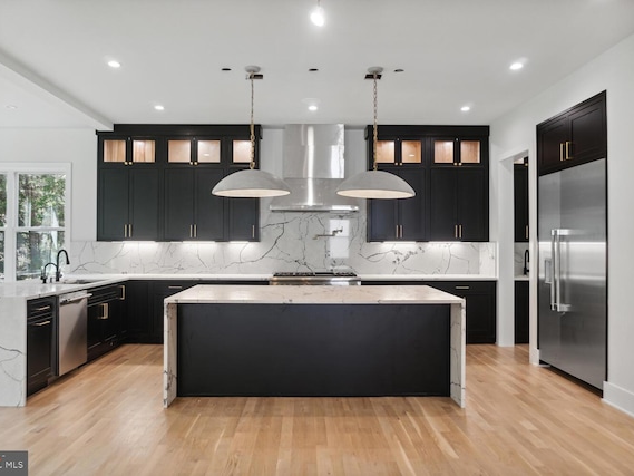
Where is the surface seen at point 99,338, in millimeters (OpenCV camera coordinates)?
(-2479, 1143, 4919)

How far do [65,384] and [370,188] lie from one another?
334cm

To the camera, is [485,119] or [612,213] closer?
[612,213]

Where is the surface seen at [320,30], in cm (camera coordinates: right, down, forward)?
(2, -158, 332)

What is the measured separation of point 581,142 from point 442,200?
2128 mm

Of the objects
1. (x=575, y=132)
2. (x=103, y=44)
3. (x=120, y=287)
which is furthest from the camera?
(x=120, y=287)

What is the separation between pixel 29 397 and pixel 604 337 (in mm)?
4906

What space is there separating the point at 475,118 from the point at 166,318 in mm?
4585

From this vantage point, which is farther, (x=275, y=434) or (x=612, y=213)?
(x=612, y=213)

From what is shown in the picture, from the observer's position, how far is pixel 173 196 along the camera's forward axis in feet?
19.6

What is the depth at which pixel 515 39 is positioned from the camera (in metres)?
3.48

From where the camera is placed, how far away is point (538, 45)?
3589mm

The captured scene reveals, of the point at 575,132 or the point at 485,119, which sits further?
the point at 485,119

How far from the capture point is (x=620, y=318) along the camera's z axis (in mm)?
3602

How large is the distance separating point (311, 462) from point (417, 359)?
1.49 metres

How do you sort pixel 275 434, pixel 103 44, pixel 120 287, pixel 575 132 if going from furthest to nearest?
pixel 120 287 > pixel 575 132 > pixel 103 44 > pixel 275 434

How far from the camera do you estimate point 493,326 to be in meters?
5.81

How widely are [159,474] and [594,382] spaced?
3.63 metres

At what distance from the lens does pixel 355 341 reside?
3.69 metres

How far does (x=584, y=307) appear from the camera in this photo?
4.04 meters

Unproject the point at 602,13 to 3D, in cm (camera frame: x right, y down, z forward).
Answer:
(201, -158, 313)

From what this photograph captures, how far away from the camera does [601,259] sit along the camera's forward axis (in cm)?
381

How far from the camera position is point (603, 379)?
378cm
